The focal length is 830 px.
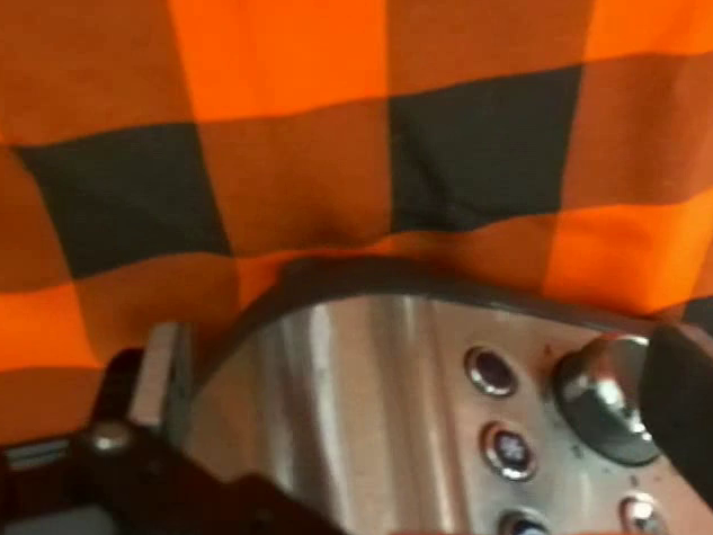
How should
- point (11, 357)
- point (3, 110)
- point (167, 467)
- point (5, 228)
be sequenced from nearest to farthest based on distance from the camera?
point (167, 467)
point (3, 110)
point (5, 228)
point (11, 357)

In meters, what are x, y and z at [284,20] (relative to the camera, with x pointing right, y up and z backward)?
(-0.014, 0.047, -0.157)

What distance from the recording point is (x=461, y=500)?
0.159 metres

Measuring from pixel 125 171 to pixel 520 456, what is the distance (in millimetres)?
102

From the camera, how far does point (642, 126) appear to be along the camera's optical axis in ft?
0.603

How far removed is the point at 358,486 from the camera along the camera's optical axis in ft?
0.514

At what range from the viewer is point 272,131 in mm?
173

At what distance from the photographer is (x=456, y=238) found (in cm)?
19.9

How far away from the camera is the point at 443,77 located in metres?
0.171

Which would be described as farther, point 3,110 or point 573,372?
point 573,372

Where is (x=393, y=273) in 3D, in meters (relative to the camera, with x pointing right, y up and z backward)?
(0.008, -0.001, -0.186)

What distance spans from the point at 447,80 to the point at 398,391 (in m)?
0.064

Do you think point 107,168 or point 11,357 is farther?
point 11,357

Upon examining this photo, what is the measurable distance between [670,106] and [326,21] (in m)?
0.075

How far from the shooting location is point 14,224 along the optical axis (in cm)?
18.3

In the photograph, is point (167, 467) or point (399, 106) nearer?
point (167, 467)

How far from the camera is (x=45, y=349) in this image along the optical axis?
20.9 centimetres

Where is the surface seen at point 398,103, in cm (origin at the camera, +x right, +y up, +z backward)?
(0.8, 3.4, -17.3)

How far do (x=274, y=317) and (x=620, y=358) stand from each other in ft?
0.242

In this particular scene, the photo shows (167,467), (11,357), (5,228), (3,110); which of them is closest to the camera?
(167,467)

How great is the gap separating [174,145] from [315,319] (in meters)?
0.048

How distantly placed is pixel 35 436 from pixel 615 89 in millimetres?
177

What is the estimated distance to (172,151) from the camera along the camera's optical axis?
0.569ft
